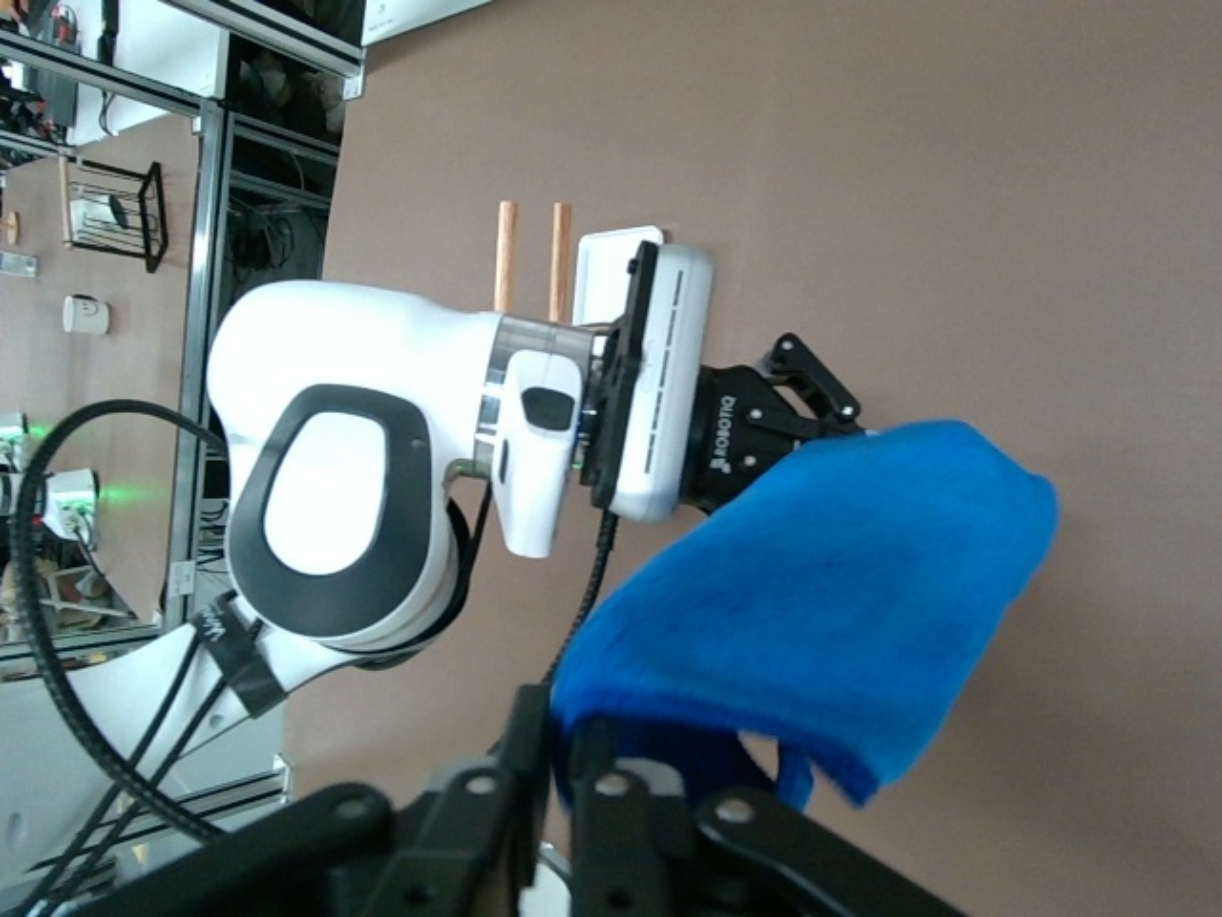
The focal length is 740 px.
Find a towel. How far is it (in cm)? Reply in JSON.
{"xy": [821, 619], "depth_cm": 16.3}
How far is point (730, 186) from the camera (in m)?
0.649
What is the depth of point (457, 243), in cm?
91.9
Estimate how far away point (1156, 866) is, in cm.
44.1
